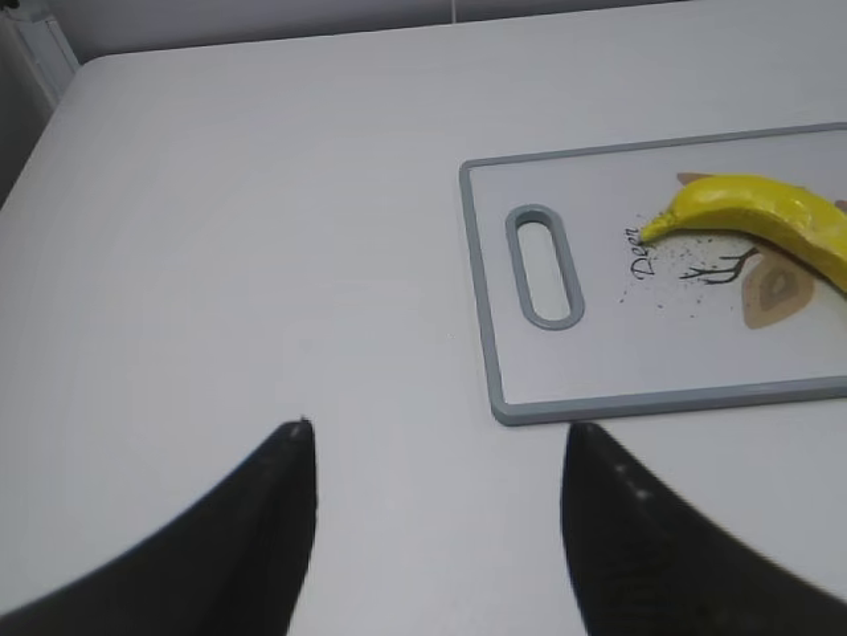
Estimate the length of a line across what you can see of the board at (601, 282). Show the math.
Actual size: about 20.6 cm
Endpoints: (475, 294), (795, 264)
Size in pixels = sqrt((795 - 475)^2 + (294 - 264)^2) = 321 px
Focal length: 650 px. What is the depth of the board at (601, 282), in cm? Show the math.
Depth = focal length * actual size / size in pixels = 650 * 20.6 / 321 = 41.7 cm
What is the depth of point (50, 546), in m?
0.348
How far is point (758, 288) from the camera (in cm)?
41.2
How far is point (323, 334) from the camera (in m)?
0.423
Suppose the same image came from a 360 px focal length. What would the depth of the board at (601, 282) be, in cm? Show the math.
Depth = focal length * actual size / size in pixels = 360 * 20.6 / 321 = 23.1 cm
